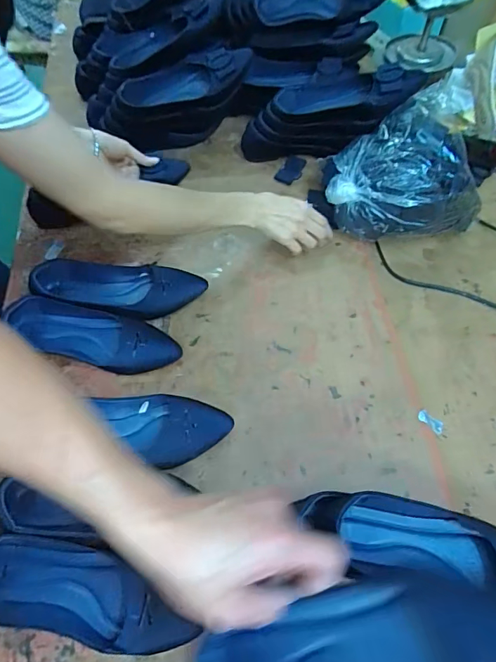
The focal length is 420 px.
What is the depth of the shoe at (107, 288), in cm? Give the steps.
Edge pixels: (31, 270), (200, 296)
Real size across the view ≈ 26.7 cm
Size in the image = √((200 - 31)² + (296 - 270)²) = 171 px
Depth = focal length × real size / size in the image = 420 × 26.7 / 171 = 65.6 cm
